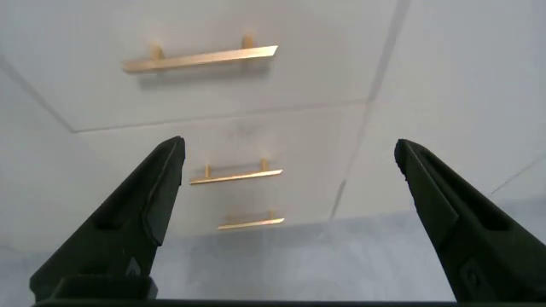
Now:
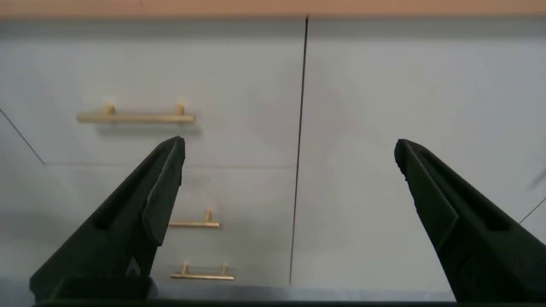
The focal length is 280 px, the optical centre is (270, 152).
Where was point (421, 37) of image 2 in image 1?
out of view
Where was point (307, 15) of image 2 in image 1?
out of view
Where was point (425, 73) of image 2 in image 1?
out of view
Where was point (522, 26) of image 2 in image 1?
out of view
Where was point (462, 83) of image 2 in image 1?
out of view
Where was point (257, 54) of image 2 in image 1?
out of view
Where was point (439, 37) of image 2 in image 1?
out of view
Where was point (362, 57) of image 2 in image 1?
out of view
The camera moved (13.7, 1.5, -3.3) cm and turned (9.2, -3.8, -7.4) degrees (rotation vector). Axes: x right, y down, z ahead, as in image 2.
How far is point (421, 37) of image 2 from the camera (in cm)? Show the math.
In image 1: out of view, so can't triangulate
Estimated depth ≈ 27.1 cm
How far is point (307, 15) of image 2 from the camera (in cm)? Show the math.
In image 1: out of view, so can't triangulate
Estimated depth ≈ 25.4 cm
